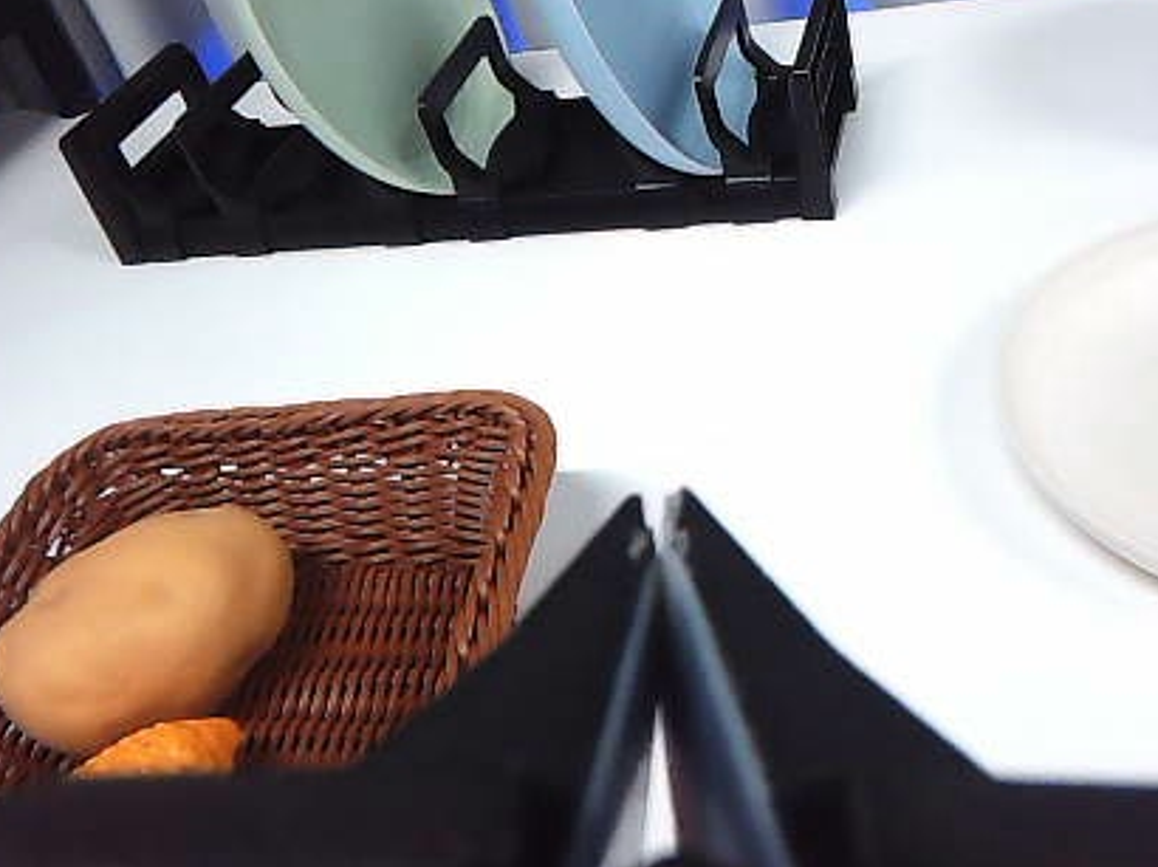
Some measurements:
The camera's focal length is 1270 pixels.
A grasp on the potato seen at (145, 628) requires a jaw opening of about 59 mm.
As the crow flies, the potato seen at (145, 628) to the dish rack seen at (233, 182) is 341 mm.
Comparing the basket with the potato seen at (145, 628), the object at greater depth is the basket.
